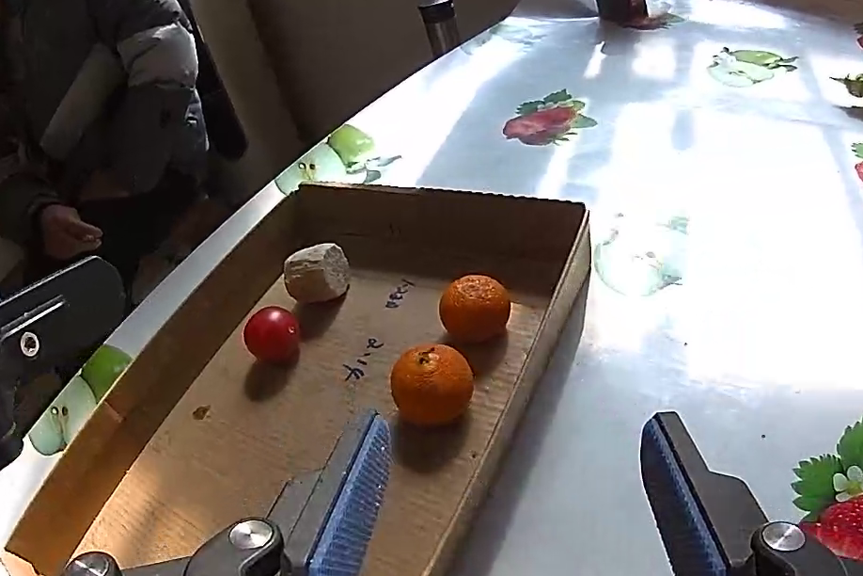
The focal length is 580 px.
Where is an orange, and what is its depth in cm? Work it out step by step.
Pixel: (429, 376)
Edges: (390, 384), (473, 384)
Size in pixels = 473 − 390 = 83 px
Actual size ≈ 3.5 cm
Depth = focal length × actual size / size in pixels = 580 × 3.5 / 83 = 24.5 cm
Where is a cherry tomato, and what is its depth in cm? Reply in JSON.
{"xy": [273, 337], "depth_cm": 27.7}
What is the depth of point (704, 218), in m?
0.32
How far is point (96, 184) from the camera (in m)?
0.84
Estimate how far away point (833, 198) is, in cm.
30.6
